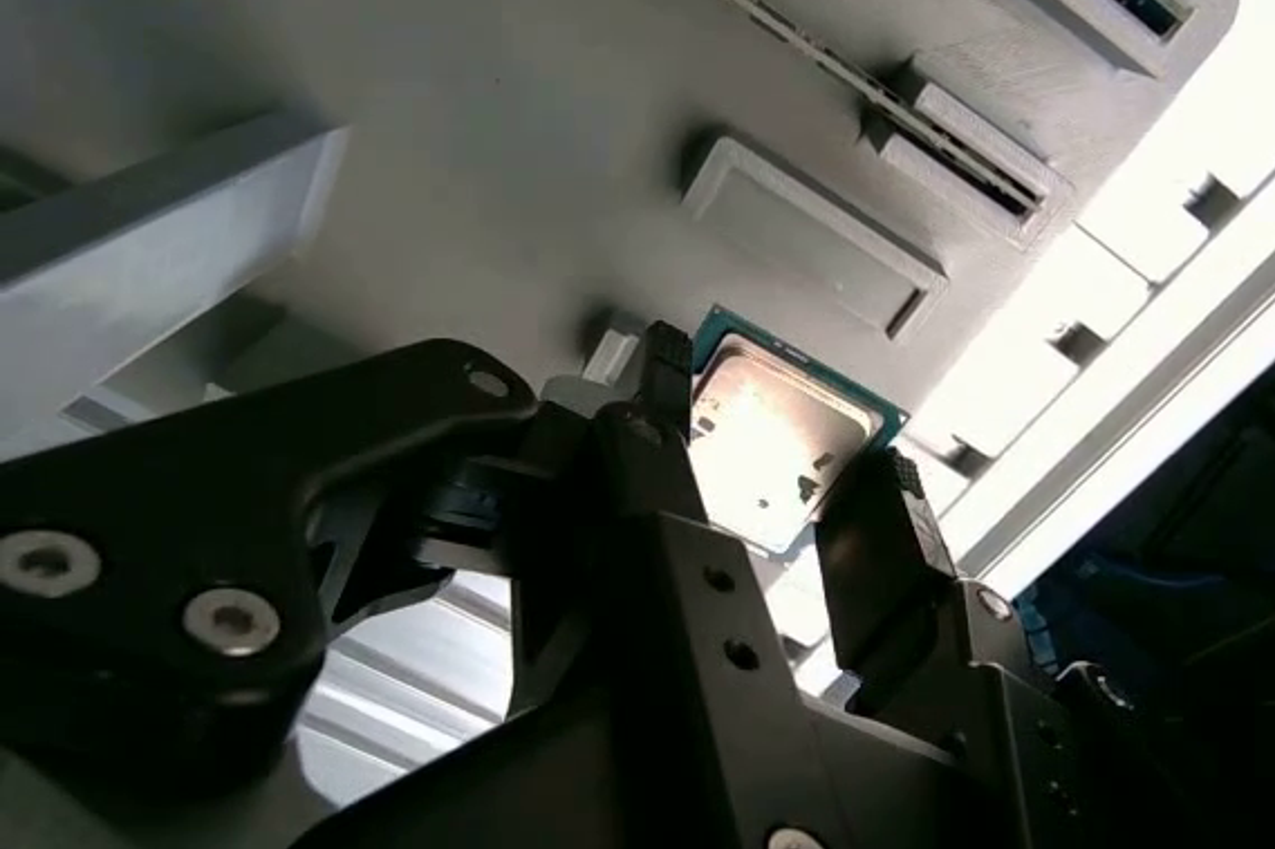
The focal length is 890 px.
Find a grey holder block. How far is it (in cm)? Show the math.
Location: (785, 218)
Edges: (699, 166), (932, 309)
Size in pixels = √((932 − 699)² + (309 − 166)²) = 273 px
Real size ≈ 5.8 cm
Distance = focal length × real size ÷ size in pixels = 890 × 5.8 ÷ 273 = 18.9 cm
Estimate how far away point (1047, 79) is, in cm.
17.5
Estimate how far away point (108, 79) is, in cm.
18.2
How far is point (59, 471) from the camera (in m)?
0.069
